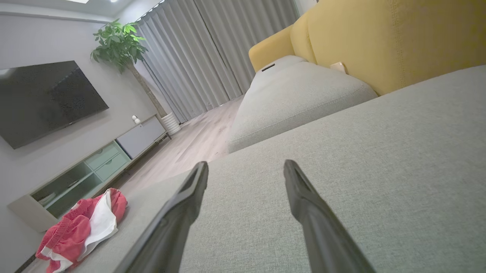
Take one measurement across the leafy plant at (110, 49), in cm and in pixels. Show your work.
Real size: about 77.9 cm
Opposite edges: (94, 59), (137, 34)
Apparent size = sqrt((137 - 94)^2 + (59 - 34)^2) = 50 px
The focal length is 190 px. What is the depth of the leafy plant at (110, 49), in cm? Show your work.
Distance = focal length * real size / apparent size = 190 * 77.9 / 50 = 296.0 cm
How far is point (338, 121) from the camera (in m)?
0.379
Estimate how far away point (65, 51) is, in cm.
238.6
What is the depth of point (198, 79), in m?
3.832
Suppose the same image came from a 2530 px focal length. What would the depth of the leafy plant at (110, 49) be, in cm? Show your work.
Distance = focal length * real size / apparent size = 2530 * 77.9 / 50 = 3941.7 cm
